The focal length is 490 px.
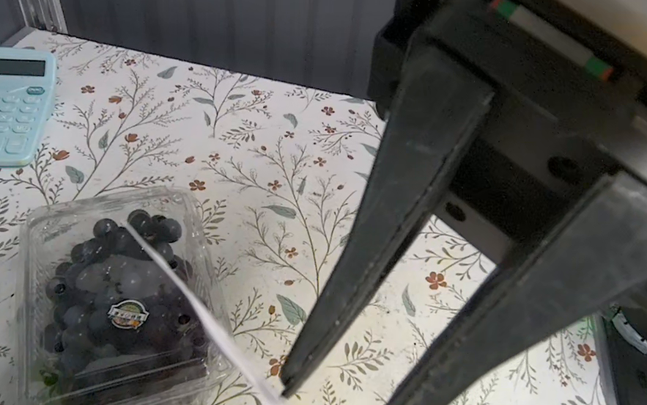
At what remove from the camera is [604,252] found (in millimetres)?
100

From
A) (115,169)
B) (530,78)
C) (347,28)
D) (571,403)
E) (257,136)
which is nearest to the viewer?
(530,78)

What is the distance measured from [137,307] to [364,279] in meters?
0.24

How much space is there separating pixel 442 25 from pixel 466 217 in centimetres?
5.8

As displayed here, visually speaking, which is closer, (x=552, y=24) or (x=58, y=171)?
(x=552, y=24)

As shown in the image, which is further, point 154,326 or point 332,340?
point 154,326

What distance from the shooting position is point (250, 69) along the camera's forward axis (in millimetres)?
727

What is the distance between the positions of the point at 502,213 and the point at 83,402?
258 millimetres

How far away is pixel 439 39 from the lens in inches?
4.51

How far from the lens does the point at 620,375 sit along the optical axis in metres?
0.40

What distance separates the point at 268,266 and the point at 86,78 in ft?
1.17

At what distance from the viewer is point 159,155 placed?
1.722ft

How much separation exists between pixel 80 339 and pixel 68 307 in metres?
0.03

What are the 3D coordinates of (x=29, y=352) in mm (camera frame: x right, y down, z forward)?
(-187, 89, 295)

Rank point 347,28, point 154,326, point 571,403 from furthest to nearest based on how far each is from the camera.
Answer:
point 347,28 > point 571,403 > point 154,326

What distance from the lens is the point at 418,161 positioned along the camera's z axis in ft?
0.36

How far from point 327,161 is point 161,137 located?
0.19 meters

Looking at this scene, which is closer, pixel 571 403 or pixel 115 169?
pixel 571 403

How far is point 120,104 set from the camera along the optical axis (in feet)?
1.90

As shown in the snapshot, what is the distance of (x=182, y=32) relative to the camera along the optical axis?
27.97 inches

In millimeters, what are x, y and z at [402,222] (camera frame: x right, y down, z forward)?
(17, 5, 110)

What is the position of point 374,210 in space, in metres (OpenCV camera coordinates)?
(0.011, 0.002, 0.111)

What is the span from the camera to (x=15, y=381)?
33.2 centimetres
